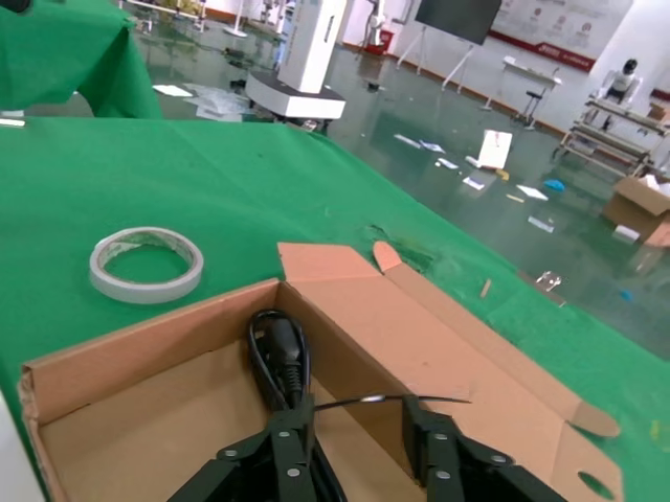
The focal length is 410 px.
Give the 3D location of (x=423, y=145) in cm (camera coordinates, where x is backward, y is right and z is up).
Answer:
(-382.7, 80.5, 100.8)

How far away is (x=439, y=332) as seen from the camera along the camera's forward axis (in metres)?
0.42

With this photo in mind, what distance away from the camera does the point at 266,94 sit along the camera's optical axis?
111.35 inches

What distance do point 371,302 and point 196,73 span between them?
3522 millimetres

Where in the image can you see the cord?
(277,350)

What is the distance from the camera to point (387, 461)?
0.28 meters

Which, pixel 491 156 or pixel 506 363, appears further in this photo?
pixel 491 156

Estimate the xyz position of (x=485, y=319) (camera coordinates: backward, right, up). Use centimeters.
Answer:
(-47.2, 17.0, -7.6)

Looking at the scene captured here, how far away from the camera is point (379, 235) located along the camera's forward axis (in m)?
0.56

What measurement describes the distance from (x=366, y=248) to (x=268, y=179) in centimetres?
18.5

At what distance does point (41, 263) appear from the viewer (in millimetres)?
332

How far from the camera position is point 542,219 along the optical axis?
3.23 metres

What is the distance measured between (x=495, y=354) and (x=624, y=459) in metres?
0.14

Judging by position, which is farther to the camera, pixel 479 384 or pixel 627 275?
pixel 627 275

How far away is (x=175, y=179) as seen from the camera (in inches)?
20.02

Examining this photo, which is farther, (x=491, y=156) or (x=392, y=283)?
(x=491, y=156)

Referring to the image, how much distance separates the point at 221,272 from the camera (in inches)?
15.49

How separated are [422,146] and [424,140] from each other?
10.03 inches
